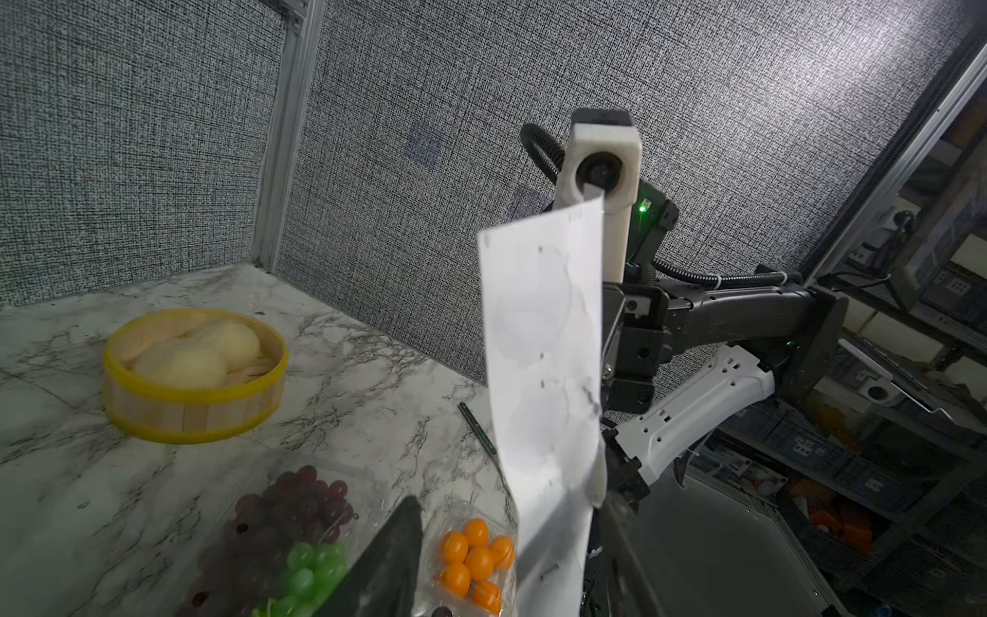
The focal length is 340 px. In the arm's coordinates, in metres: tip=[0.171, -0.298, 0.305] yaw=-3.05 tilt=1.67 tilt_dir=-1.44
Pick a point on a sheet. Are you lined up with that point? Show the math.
Sheet: pixel (545, 347)
Where the gripper would land if lowered straight down: below the picture
Error right in the picture ≈ -0.008 m
Error up in the picture ≈ 0.006 m
Picture right, in the arm's axes = (cos(yaw), sin(yaw)) = (cos(-3.05), sin(-3.05)) = (-0.996, -0.091)
Picture up, in the arm's axes = (-sin(yaw), cos(yaw)) = (0.091, -0.996)
Move = error right × picture right + error up × picture up = -0.008 × (-0.996, -0.091) + 0.006 × (0.091, -0.996) = (0.009, -0.005) m
Goal = tip + move = (0.171, -0.298) + (0.009, -0.005) = (0.180, -0.303) m
Distance to move = √(0.009² + (-0.005)²) = 0.010 m
Lined up (within 0.02 m)? 0.010 < 0.02, so yes
